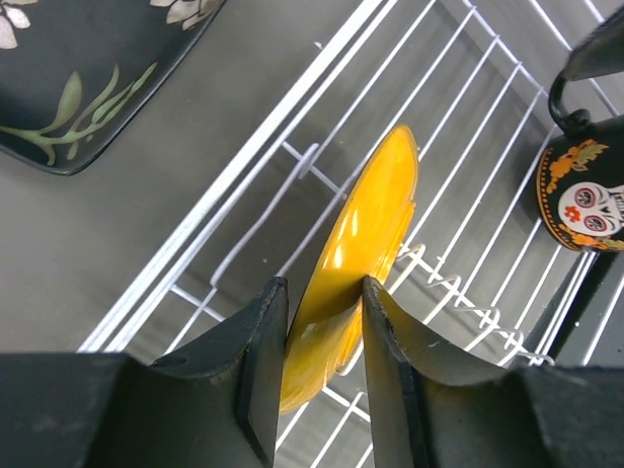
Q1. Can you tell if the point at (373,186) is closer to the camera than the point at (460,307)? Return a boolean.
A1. True

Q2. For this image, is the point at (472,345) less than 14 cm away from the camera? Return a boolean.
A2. False

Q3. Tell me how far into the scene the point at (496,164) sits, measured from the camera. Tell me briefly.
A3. Estimated at 33.3 cm.

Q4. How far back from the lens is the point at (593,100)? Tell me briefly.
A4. 37.8 cm or so.

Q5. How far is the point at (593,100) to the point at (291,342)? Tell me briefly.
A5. 41.0 cm or so.

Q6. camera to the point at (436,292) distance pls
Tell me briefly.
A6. Depth: 31.2 cm.

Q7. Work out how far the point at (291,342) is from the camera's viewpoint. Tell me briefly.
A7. Looks like 13.2 cm.

